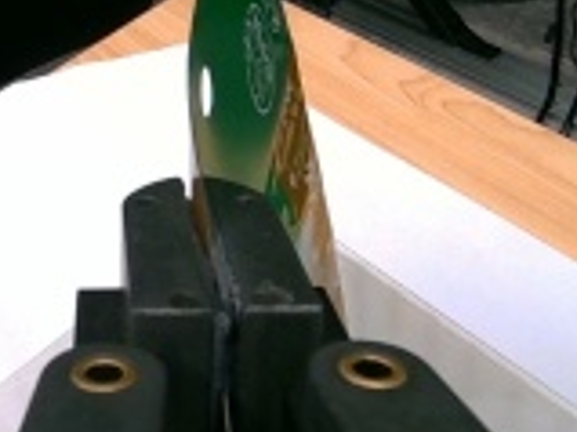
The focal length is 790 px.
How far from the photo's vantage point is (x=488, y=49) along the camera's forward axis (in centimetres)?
154.3

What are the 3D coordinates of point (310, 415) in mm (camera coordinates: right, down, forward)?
(2, 18, 73)

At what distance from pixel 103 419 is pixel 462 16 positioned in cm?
164.6

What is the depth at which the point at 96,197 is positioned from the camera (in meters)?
0.426

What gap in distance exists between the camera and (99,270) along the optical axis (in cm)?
39.2

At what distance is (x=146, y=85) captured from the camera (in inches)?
19.19

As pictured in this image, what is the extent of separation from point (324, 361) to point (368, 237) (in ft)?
1.043

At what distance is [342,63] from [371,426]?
44.2 cm

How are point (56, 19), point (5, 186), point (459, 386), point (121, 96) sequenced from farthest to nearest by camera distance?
point (56, 19)
point (121, 96)
point (5, 186)
point (459, 386)

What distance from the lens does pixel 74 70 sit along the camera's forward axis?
19.85 inches

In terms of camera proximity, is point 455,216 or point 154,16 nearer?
point 455,216

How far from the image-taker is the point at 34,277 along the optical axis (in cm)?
39.1

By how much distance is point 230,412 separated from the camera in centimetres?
8.1

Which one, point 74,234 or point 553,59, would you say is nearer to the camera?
point 74,234

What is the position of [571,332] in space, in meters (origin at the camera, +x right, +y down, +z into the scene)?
(0.111, 0.047, 0.350)

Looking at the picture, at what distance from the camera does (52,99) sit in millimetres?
486

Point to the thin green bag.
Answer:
(248, 67)

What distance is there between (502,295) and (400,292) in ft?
0.412
